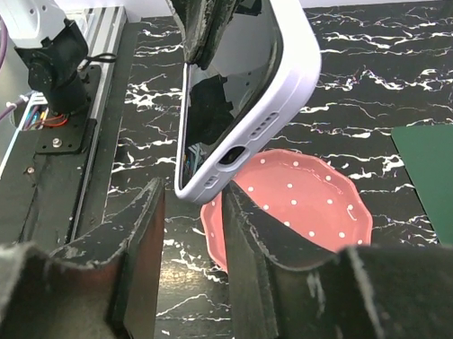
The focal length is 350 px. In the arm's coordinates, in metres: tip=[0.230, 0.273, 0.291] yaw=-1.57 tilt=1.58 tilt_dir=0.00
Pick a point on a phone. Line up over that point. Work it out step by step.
Phone: pixel (260, 78)
Where the gripper would land: (192, 185)
Error right in the image ~ 0.022 m
Error up in the image ~ -0.005 m, ignoring height (the point only appears above the landing spot because of the viewpoint)
Image right, in the arm's axes = (cos(yaw), sin(yaw)) = (cos(-1.57), sin(-1.57)) = (0.001, -1.000)
Image up, in the arm's axes = (-sin(yaw), cos(yaw)) = (1.000, 0.001)
Move = error right * image right + error up * image up = 0.022 * (0.001, -1.000) + (-0.005) * (1.000, 0.001) = (-0.005, -0.022) m
Goal = tip + move = (0.230, 0.273) + (-0.005, -0.022) = (0.225, 0.251) m
Distance to move = sqrt((-0.005)**2 + (-0.022)**2) = 0.023 m
Lined up to begin with (within 0.02 m)? 0.023 >= 0.02, so no
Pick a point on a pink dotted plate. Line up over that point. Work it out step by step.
Pink dotted plate: pixel (294, 186)
Where the gripper would land: (192, 185)
Error right in the image ~ 0.117 m
Error up in the image ~ 0.166 m
Image right, in the arm's axes = (cos(yaw), sin(yaw)) = (cos(-1.57), sin(-1.57)) = (0.001, -1.000)
Image up, in the arm's axes = (-sin(yaw), cos(yaw)) = (1.000, 0.001)
Move = error right * image right + error up * image up = 0.117 * (0.001, -1.000) + 0.166 * (1.000, 0.001) = (0.166, -0.117) m
Goal = tip + move = (0.230, 0.273) + (0.166, -0.117) = (0.396, 0.156) m
Distance to move = sqrt(0.166**2 + (-0.117)**2) = 0.203 m
Lined up to begin with (within 0.02 m)? 0.203 >= 0.02, so no
